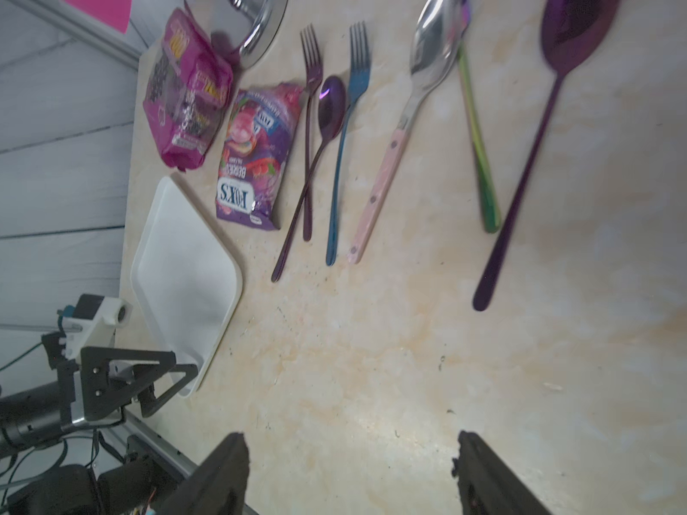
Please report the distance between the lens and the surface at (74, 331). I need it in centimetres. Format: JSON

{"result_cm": 31.1}

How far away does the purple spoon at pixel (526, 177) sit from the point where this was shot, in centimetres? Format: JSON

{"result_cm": 19.1}

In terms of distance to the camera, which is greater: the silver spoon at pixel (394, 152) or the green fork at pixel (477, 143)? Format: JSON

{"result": "silver spoon"}

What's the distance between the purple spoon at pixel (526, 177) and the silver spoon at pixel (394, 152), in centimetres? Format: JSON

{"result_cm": 10.5}

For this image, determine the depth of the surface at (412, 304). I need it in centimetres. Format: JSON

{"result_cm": 23.5}

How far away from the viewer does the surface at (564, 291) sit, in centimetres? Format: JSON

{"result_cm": 17.4}

